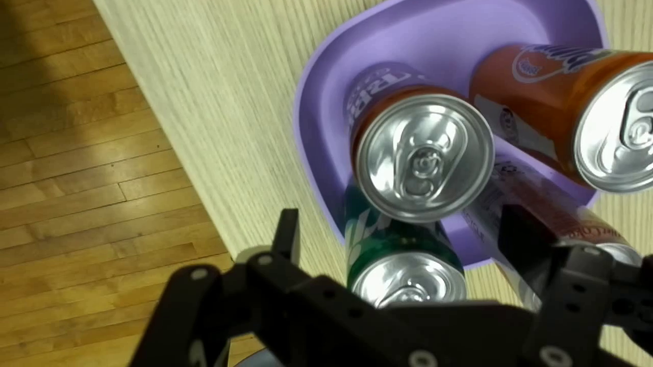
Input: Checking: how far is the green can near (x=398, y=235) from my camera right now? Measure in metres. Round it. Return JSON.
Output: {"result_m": 0.18}
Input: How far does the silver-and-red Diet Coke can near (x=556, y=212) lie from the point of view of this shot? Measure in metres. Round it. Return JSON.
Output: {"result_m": 0.19}
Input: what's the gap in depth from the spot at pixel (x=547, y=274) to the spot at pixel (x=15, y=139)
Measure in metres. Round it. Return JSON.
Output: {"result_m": 0.86}
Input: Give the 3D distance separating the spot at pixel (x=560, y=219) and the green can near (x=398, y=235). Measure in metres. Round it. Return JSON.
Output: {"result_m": 0.08}
